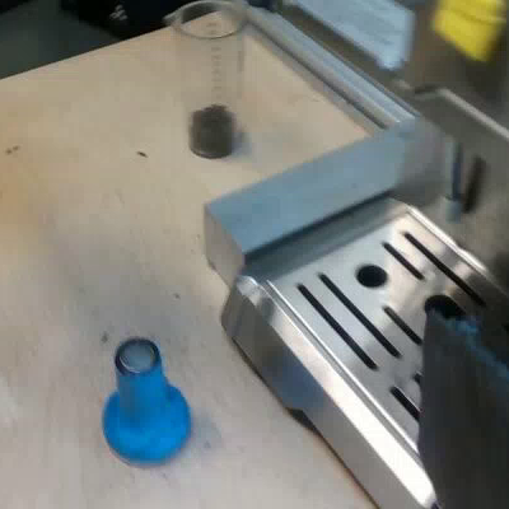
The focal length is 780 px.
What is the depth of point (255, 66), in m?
0.703
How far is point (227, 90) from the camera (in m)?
0.570
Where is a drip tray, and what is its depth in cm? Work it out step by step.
Location: (326, 312)
Edge pixels: (309, 418), (465, 257)
Size in the image = √((465 - 309)² + (418 - 257)²) = 224 px
Actual size ≈ 13.2 cm
Distance = focal length · actual size / size in the image = 780 · 13.2 / 224 = 46.0 cm
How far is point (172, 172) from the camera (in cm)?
60.6
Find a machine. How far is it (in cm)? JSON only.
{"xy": [421, 6], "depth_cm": 25.5}
